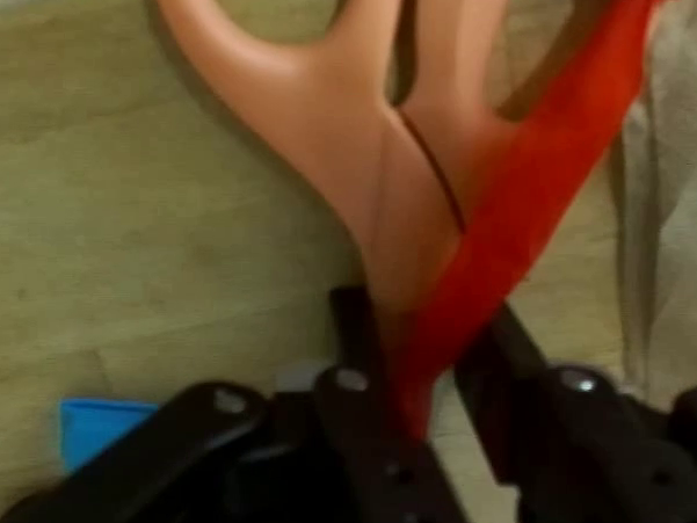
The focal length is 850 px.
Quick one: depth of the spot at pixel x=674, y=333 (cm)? approx. 18.0cm
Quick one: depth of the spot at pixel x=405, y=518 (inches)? approx. 3.6in
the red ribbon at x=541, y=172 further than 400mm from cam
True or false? false
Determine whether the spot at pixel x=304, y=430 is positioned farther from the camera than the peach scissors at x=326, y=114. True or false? false
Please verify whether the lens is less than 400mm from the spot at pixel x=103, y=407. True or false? true
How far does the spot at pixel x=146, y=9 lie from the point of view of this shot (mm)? approx. 143mm
